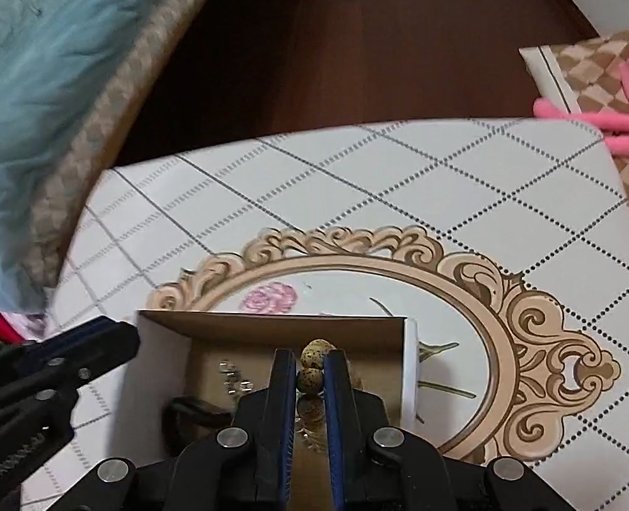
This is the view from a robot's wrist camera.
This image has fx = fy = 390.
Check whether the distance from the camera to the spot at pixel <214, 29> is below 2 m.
Yep
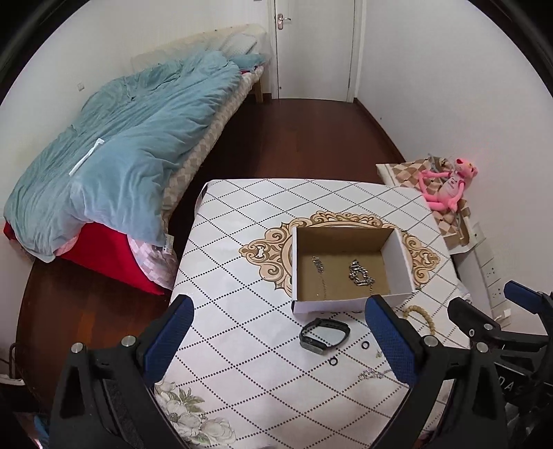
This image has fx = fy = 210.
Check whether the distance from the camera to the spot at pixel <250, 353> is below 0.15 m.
Nope
